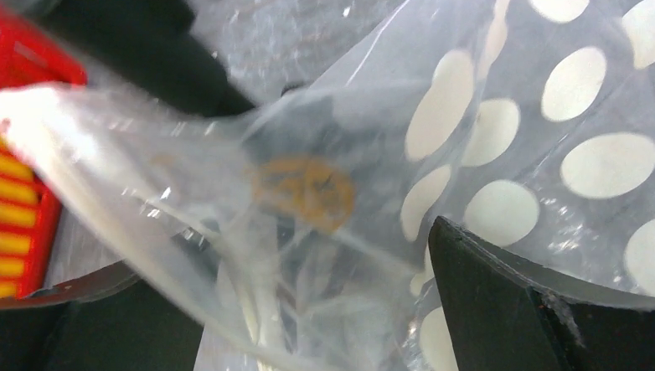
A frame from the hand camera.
Point [263, 335] sits 16.9 cm from the camera.
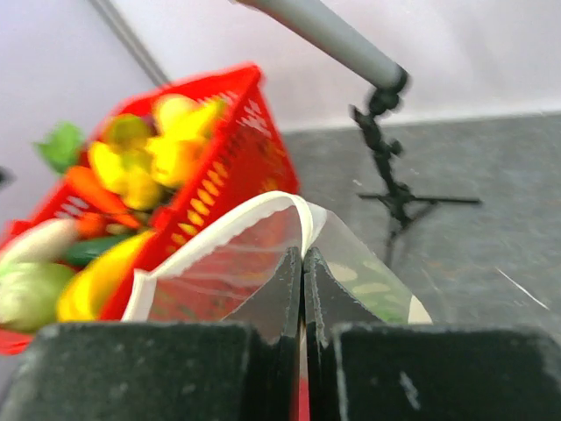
Point [508, 137] sits 56.0 cm from the camera.
